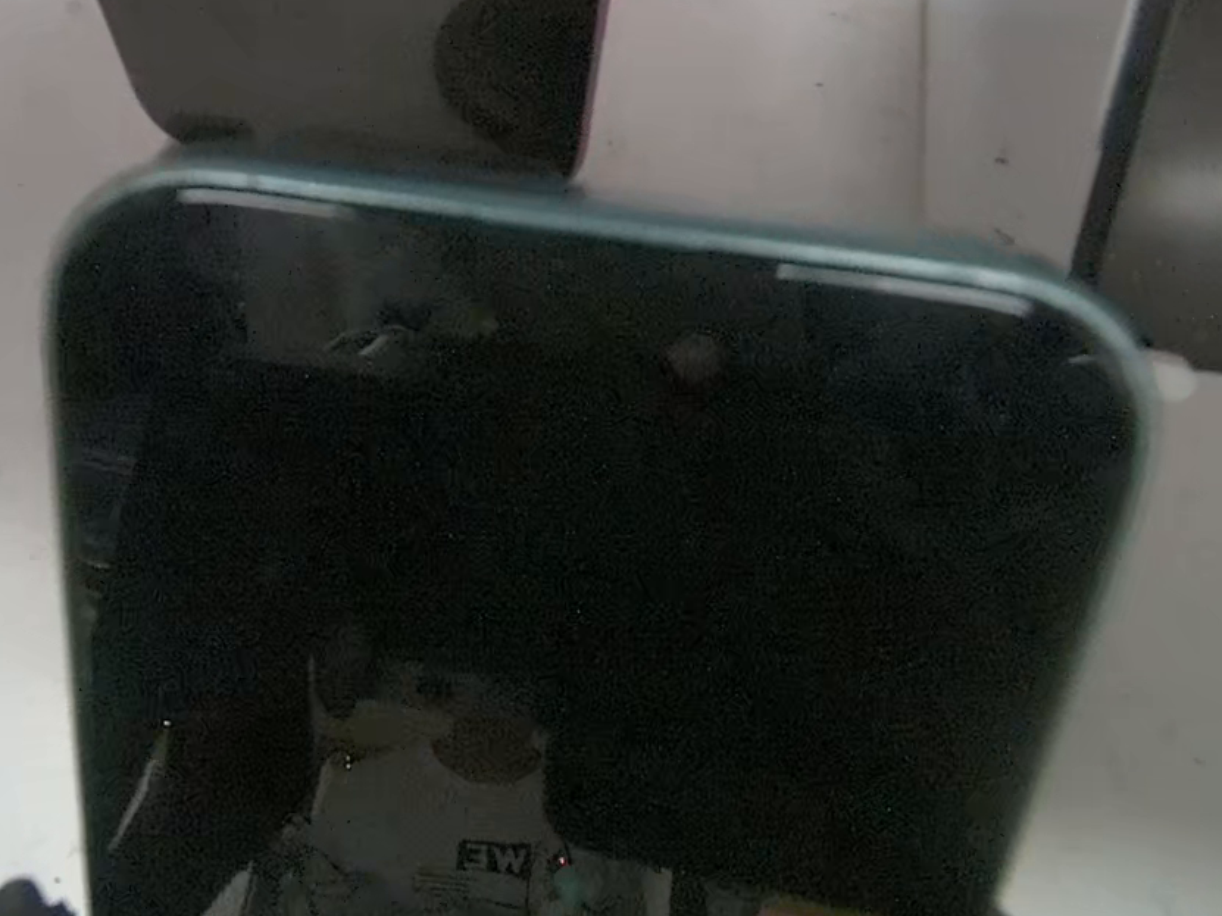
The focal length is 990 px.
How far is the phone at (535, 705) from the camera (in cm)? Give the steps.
Actual size ≈ 7.1 cm
Edge pixels: (77, 705), (1058, 705)
Size in the image = 1058 - 77 = 981 px
Distance = focal length × actual size / size in the image = 990 × 7.1 / 981 = 7.2 cm
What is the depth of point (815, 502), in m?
0.064
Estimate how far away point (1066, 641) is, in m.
0.065
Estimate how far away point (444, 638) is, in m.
0.071
